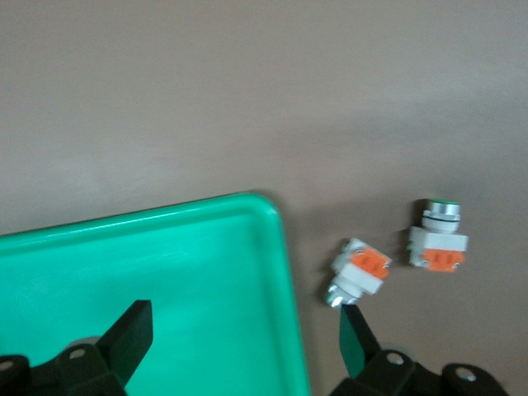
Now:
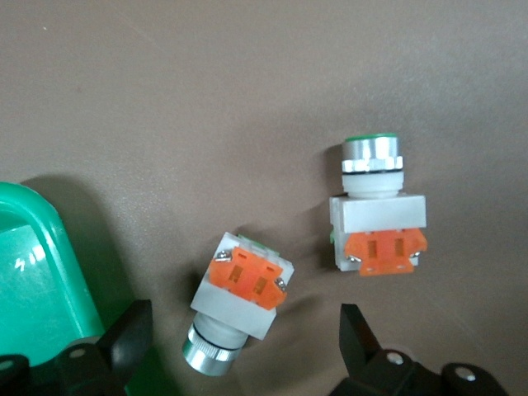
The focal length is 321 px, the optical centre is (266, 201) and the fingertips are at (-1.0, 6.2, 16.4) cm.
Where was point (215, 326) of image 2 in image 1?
[350, 285]
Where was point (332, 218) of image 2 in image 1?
[412, 237]
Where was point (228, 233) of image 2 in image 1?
[360, 238]
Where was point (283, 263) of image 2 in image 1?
[387, 258]
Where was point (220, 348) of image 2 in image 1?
[352, 296]
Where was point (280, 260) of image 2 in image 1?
[385, 256]
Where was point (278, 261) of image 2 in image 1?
[385, 256]
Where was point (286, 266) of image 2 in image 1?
[389, 259]
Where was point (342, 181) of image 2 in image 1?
[422, 220]
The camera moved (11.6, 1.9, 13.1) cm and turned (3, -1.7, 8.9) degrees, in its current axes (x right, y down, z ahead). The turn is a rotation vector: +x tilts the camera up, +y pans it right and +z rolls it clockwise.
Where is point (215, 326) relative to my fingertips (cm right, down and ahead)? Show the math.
In image 1: (350, 285)
Lens distortion: small
Corrected for the turn = (350, 285) rotated by (-3, 1.7, -8.9) degrees = (375, 289)
Shift in x = 375 - 215 = 160 px
Pixels from centre = 375 - 266 = 109 px
Depth = (focal length · move right - pixels from centre · move ahead) / shift = (321 · 11.6 - 109 · 13.1) / 160 = (3723.6 - 1427.9) / 160 = 2295.7 / 160 = 14.3 cm
Right of the camera = (x - centre x) · depth / focal length = (215 - 266) · 14.3 / 321 = -2.3 cm
Down from the camera = (y - centre y) · depth / focal length = (326 - 201) · 14.3 / 321 = 5.6 cm
From the fingertips = (right, down, depth) - fingertips = (-2.3, 5.6, 14.3) - (-1.0, 6.2, 16.4) = (-1.3, -0.6, -2.1) cm
Between the fingers? yes
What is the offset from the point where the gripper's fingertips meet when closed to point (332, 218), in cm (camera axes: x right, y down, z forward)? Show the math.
In image 1: (412, 237)
Lens distortion: small
Corrected for the turn = (412, 237) rotated by (-3, 1.7, -8.9) degrees = (430, 230)
Shift in x = 430 - 332 = 98 px
Pixels from centre = 430 - 266 = 164 px
Depth = (focal length · move right - pixels from centre · move ahead) / shift = (321 · 11.6 - 164 · 13.1) / 98 = (3723.6 - 2148.4) / 98 = 1575.2 / 98 = 16.1 cm
Right of the camera = (x - centre x) · depth / focal length = (332 - 266) · 16.1 / 321 = 3.3 cm
Down from the camera = (y - centre y) · depth / focal length = (218 - 201) · 16.1 / 321 = 0.9 cm
From the fingertips = (right, down, depth) - fingertips = (3.3, 0.9, 16.1) - (-1.0, 6.2, 16.4) = (4.3, -5.3, -0.3) cm
Between the fingers? no
